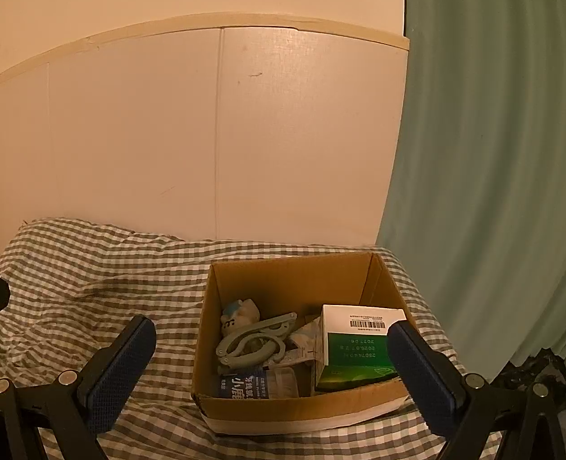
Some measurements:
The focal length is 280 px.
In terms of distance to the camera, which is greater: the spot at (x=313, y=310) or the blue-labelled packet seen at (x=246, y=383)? spot at (x=313, y=310)
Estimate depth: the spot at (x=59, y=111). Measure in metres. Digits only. 0.398
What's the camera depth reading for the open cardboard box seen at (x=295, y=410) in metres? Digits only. 0.196
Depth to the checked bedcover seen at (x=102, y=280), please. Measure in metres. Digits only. 0.424
